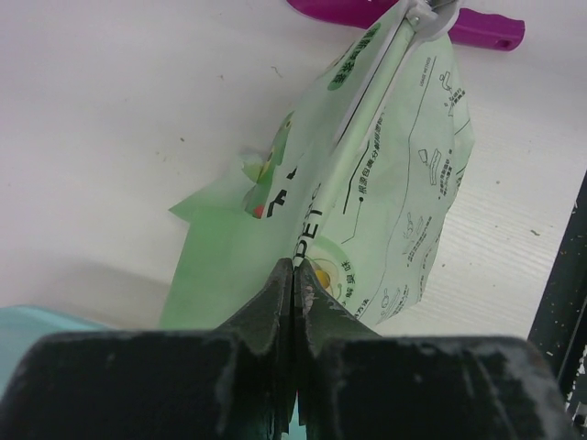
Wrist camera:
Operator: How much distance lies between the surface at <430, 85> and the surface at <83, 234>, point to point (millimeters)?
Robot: About 359 mm.
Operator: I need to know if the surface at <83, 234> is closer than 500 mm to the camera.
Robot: Yes.
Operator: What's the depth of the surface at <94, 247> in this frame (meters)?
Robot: About 0.371 m.
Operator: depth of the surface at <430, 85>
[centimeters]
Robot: About 20.6 cm.
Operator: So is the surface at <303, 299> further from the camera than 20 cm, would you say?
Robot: No.
